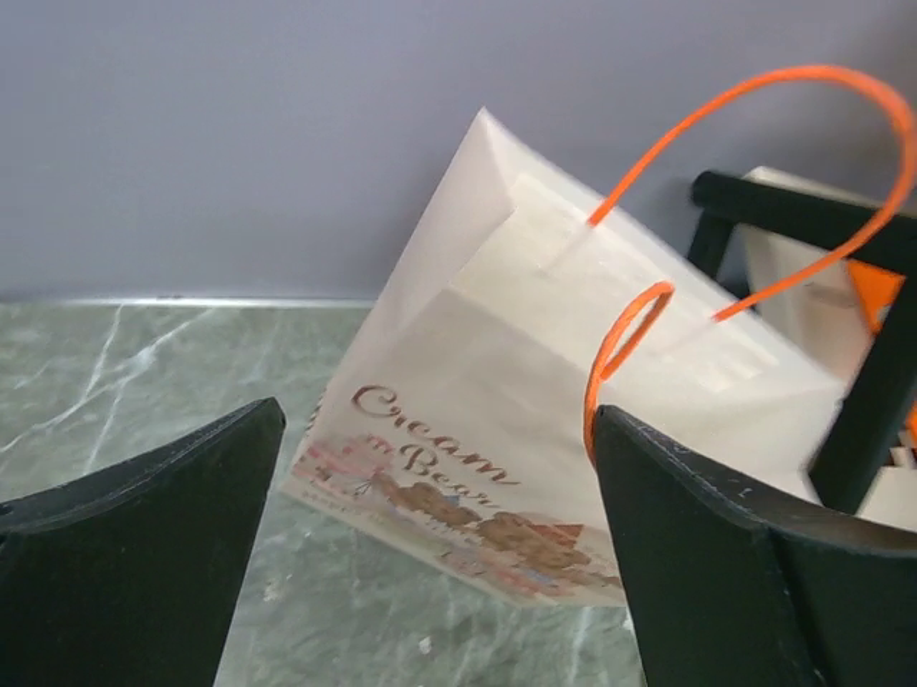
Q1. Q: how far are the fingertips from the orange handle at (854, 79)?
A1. approx. 33.0 cm

